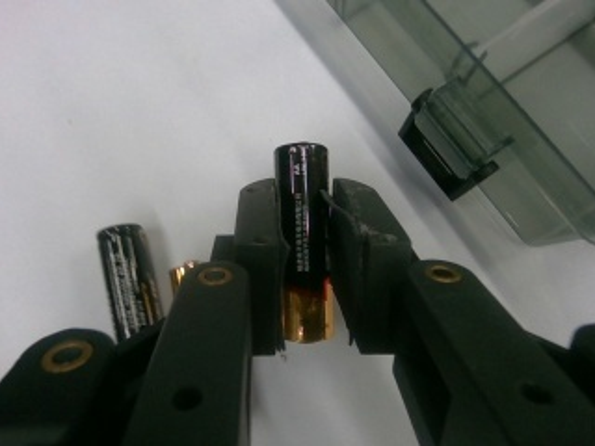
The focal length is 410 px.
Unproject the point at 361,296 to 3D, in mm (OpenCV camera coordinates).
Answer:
(12, 14, 80)

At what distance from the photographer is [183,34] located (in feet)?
0.47

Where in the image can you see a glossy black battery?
(302,218)

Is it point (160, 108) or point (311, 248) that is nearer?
point (311, 248)

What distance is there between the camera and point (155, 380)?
52 millimetres

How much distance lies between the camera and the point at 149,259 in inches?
4.87

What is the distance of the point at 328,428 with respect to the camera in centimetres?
11.8

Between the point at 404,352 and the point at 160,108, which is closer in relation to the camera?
the point at 404,352

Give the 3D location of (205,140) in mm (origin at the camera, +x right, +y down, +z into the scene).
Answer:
(-31, -28, 135)

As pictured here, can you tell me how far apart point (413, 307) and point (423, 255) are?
0.06m

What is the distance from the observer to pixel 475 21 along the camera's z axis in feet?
0.45

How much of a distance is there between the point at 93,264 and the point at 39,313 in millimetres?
24

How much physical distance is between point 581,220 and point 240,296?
7.3cm

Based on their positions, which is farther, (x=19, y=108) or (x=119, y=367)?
(x=19, y=108)

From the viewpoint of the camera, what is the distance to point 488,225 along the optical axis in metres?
0.12

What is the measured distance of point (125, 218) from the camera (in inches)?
5.23

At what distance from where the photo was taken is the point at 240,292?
70 millimetres

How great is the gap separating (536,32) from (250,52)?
85 millimetres
